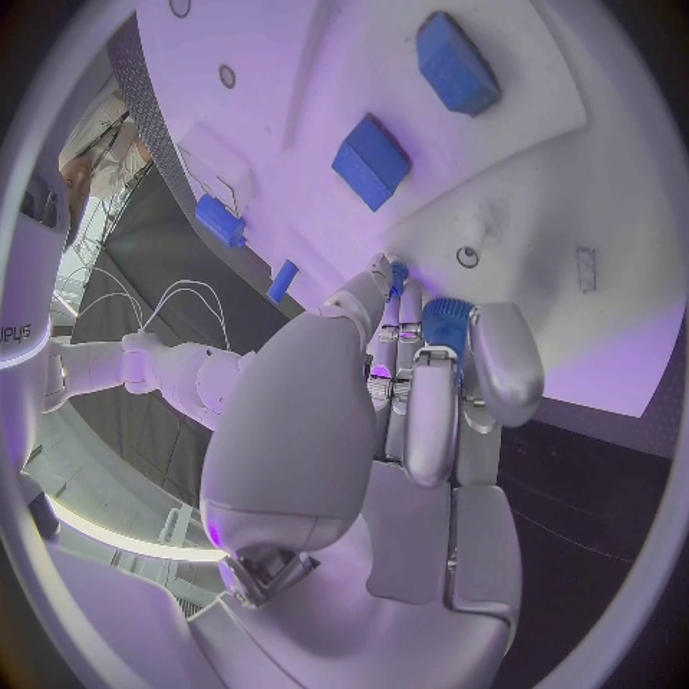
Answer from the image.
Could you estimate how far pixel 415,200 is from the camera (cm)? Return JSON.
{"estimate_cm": 7.0}
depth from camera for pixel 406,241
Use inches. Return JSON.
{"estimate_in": 3.9}
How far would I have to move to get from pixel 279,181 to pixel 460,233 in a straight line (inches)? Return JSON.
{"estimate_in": 4.6}
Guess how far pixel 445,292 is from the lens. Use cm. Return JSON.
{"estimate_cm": 11.1}
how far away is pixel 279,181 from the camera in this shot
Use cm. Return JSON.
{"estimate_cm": 11.0}
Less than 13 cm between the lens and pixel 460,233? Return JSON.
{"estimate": true}
